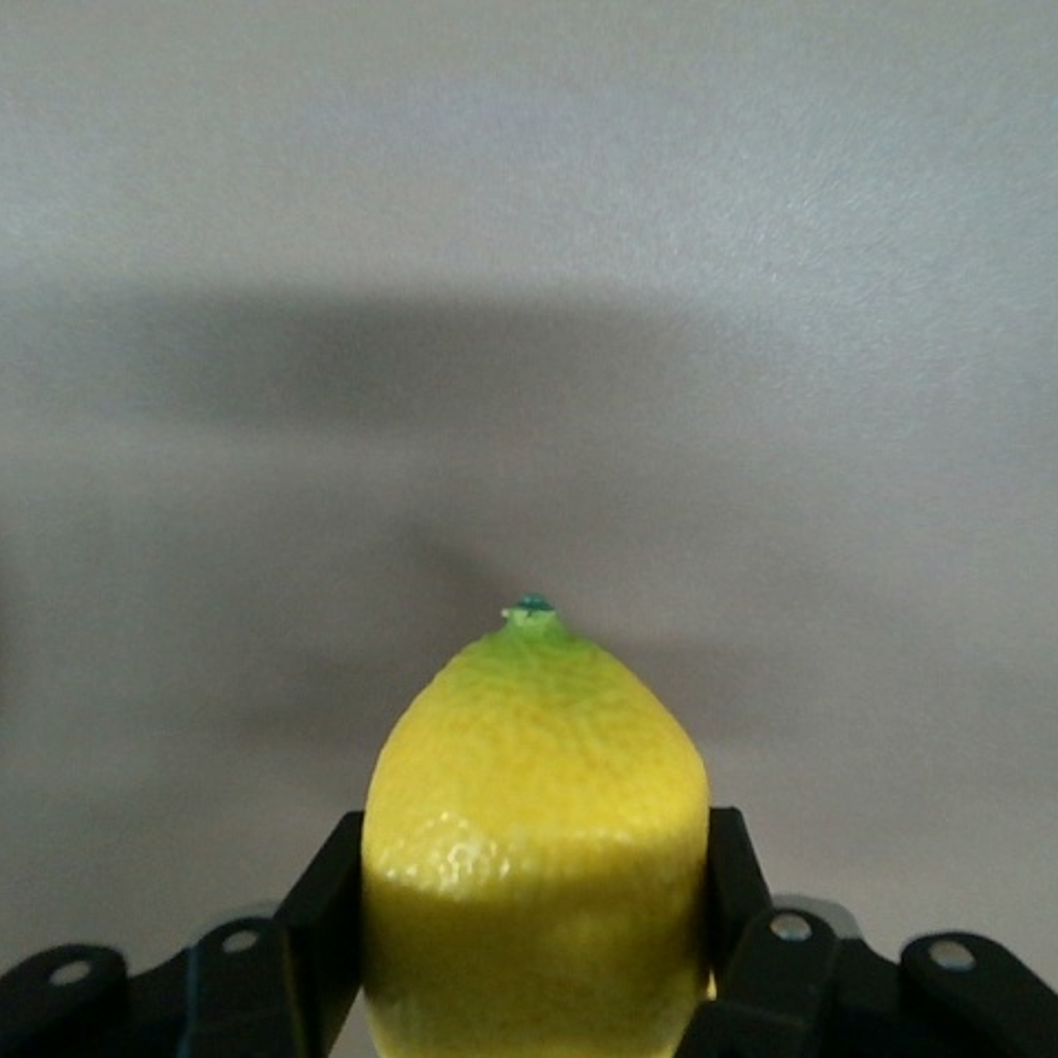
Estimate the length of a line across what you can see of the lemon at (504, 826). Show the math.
True size ≈ 5.1 cm
Edge pixels: (364, 826), (706, 826)
Size in the image = 706 - 364 = 342 px
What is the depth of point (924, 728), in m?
0.23
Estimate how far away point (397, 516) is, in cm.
21.9
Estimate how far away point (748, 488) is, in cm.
21.4
